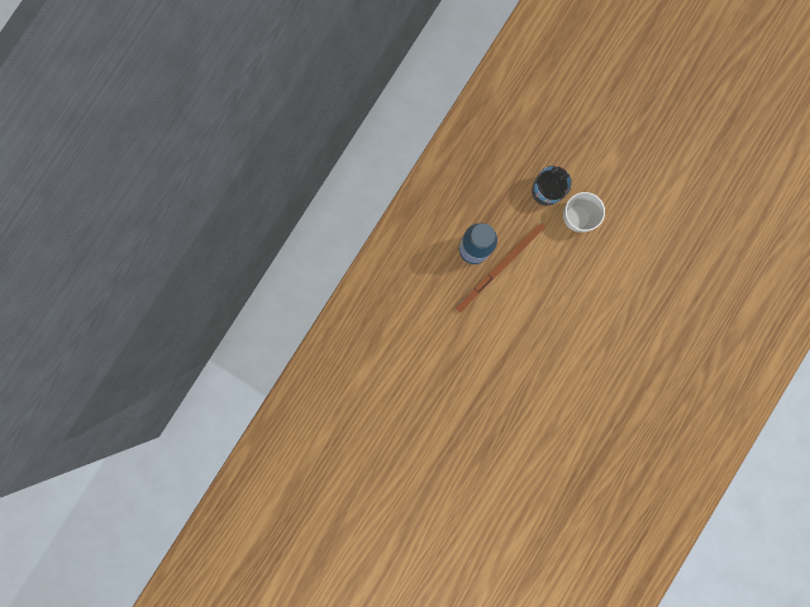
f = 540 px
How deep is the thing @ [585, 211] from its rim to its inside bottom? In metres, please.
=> 0.037
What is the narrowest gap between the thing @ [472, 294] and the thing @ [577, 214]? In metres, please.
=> 0.026
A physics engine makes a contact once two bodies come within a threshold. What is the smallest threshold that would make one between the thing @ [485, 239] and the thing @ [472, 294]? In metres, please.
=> 0.018
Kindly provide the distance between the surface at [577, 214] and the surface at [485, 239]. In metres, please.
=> 0.189
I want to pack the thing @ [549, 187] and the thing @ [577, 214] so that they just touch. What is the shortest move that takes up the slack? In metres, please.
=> 0.007
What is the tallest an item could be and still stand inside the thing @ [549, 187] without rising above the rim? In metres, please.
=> 0.043
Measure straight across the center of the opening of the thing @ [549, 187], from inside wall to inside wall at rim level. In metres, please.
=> 0.047
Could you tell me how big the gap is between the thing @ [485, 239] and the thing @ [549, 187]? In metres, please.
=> 0.088
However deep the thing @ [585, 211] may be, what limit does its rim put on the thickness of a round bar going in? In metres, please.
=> 0.051
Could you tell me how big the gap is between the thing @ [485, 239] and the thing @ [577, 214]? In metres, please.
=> 0.106
